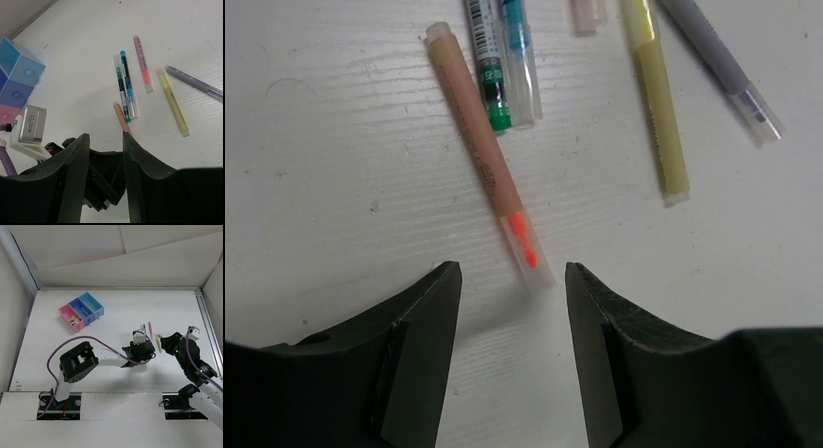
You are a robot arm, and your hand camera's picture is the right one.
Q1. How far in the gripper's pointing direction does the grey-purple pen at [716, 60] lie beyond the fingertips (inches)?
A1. 4.3 inches.

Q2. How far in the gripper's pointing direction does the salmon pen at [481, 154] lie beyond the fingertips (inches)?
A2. 1.6 inches.

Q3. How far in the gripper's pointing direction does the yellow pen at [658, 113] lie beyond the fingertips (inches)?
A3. 3.1 inches.

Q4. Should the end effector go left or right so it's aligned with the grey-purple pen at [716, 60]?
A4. Right.

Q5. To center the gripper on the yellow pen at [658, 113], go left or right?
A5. Right.

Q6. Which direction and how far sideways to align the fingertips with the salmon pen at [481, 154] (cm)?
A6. Left by 1.3 centimeters.

